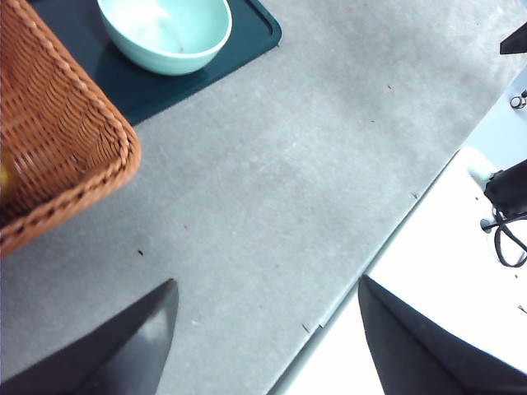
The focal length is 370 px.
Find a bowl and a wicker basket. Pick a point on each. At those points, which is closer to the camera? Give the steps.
Bowl: pixel (170, 37), depth ~ 39.9 cm
Wicker basket: pixel (74, 148), depth ~ 30.3 cm
Depths: 30.3 < 39.9
Answer: wicker basket
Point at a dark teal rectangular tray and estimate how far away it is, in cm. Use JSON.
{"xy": [140, 92], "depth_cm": 36.0}
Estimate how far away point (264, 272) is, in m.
0.342
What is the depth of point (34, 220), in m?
0.231
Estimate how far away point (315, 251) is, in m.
0.371
